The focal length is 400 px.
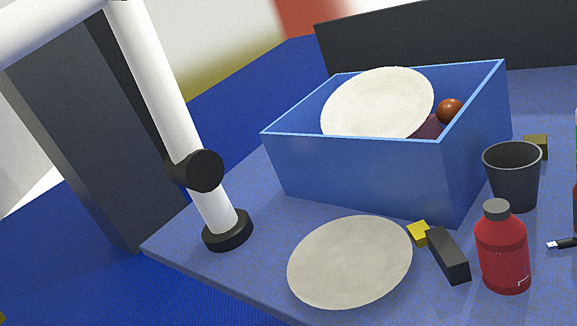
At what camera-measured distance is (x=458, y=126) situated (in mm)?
625

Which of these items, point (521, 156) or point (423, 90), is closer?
point (521, 156)

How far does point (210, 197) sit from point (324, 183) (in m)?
0.231

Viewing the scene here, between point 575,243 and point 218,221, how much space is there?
23.64 inches

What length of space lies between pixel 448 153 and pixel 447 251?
0.481 ft

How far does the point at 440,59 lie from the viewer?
118.4 cm

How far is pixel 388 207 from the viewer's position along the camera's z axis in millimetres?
731

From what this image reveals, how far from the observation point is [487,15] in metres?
1.039

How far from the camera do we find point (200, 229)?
940 mm

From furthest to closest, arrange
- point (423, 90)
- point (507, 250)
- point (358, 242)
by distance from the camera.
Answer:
point (423, 90), point (358, 242), point (507, 250)

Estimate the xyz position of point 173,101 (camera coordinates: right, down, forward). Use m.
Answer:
(-0.205, -0.110, 0.714)

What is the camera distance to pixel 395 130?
758 millimetres

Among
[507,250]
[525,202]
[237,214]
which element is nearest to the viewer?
[507,250]

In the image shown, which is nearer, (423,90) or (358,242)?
(358,242)

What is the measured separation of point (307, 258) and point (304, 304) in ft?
0.304

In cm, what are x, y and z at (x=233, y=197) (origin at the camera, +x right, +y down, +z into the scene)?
(-14.1, 8.9, 101.7)

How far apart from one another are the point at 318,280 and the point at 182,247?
37.7 centimetres

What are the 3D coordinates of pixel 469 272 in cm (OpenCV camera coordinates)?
(25.3, 15.2, 55.7)

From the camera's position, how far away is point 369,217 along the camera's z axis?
730 millimetres

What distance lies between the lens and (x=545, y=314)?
48.9 cm

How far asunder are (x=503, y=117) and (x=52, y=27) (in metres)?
0.791

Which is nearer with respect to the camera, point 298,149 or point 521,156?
point 521,156

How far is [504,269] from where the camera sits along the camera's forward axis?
0.505 meters
